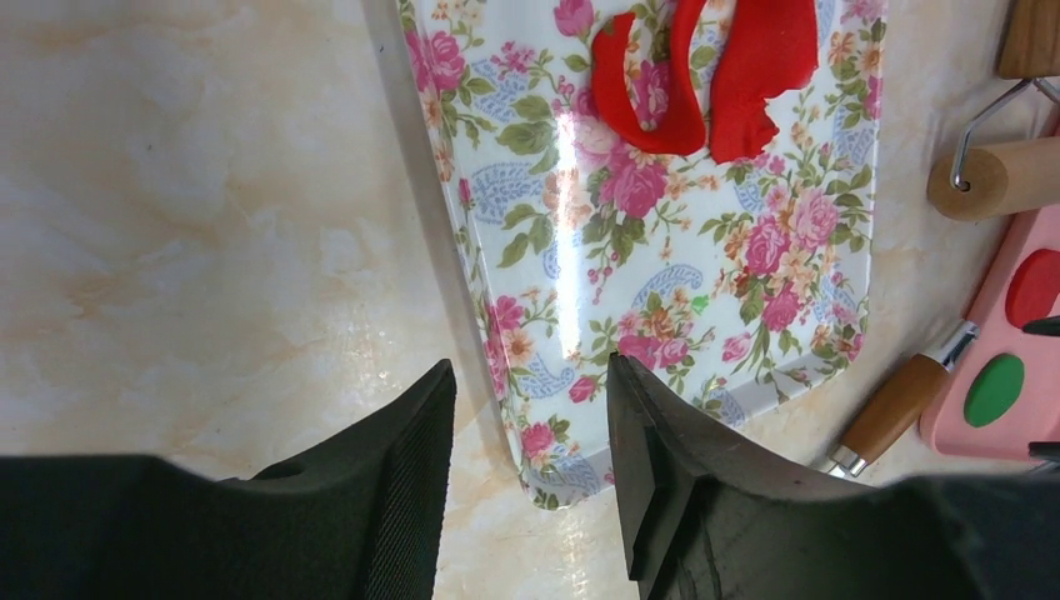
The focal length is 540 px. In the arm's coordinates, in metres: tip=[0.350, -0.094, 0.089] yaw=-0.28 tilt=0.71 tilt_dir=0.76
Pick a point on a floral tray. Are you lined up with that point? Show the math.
Floral tray: pixel (679, 261)
Spot straight below the gripper: (472, 309)
Offset right in the image ≈ 0.102 m
Offset up in the image ≈ 0.008 m
Image right, in the arm's axes = (cos(yaw), sin(yaw)) = (cos(-0.28), sin(-0.28)) = (0.961, -0.276)
Image up, in the arm's axes = (-sin(yaw), cos(yaw)) = (0.276, 0.961)
Move = offset right · image right + offset up · image up = 0.102 · (0.961, -0.276) + 0.008 · (0.276, 0.961) = (0.100, -0.020) m
Goal = tip + move = (0.350, -0.094) + (0.100, -0.020) = (0.450, -0.114) m
Length of the move = √(0.100² + (-0.020)²) = 0.102 m
Lined up (within 0.02 m)? 0.102 ≥ 0.02, so no
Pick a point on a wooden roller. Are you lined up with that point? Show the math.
Wooden roller: pixel (1010, 171)
Spot straight below the gripper: (472, 309)
Offset right in the image ≈ 0.281 m
Offset up in the image ≈ 0.048 m
Image right, in the arm's axes = (cos(yaw), sin(yaw)) = (cos(-0.28), sin(-0.28)) = (0.961, -0.276)
Image up, in the arm's axes = (-sin(yaw), cos(yaw)) = (0.276, 0.961)
Move = offset right · image right + offset up · image up = 0.281 · (0.961, -0.276) + 0.048 · (0.276, 0.961) = (0.283, -0.031) m
Goal = tip + move = (0.350, -0.094) + (0.283, -0.031) = (0.633, -0.125) m
Length of the move = √(0.283² + (-0.031)²) = 0.285 m
Lined up (within 0.02 m)? 0.285 ≥ 0.02, so no
